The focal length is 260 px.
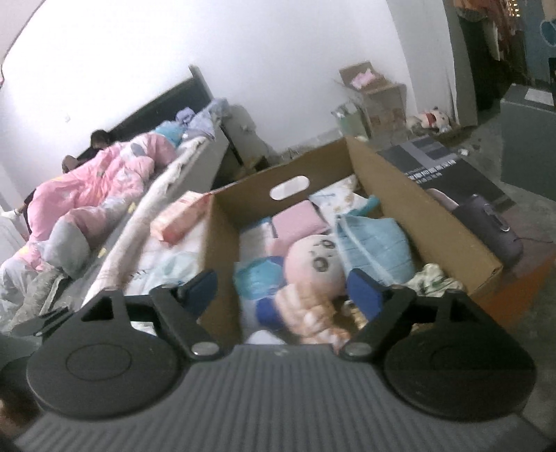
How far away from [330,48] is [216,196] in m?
1.643

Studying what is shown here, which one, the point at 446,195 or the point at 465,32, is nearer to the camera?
the point at 446,195

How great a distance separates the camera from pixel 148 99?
5.854ft

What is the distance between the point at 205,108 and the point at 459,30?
1.690m

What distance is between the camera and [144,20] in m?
1.375

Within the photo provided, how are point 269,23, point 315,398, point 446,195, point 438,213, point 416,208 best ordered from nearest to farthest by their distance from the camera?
point 315,398 → point 438,213 → point 416,208 → point 446,195 → point 269,23

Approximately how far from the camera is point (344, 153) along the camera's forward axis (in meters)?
0.421

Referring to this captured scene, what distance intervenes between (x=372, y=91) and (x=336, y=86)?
1.462 ft

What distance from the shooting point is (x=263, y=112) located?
1848 millimetres

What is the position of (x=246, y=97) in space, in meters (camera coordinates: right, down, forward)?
(-0.272, -0.889, 1.777)

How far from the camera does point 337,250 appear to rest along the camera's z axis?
11.69 inches

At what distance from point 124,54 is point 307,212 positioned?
2.208 meters

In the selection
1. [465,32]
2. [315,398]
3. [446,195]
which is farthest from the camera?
[465,32]

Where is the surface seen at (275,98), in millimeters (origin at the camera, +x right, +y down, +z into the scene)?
(-60, -871, 1779)

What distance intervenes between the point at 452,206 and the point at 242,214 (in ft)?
1.351

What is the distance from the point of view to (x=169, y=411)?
0.036 m

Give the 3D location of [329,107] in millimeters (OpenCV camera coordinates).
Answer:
(346, -816, 1798)

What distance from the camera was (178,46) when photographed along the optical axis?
5.031 feet

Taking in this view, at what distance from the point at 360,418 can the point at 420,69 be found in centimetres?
155.1

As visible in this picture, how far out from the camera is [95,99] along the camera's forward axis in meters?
1.764

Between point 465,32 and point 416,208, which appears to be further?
point 465,32

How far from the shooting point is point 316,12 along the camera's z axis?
4.501 feet

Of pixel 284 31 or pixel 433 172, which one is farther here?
pixel 284 31
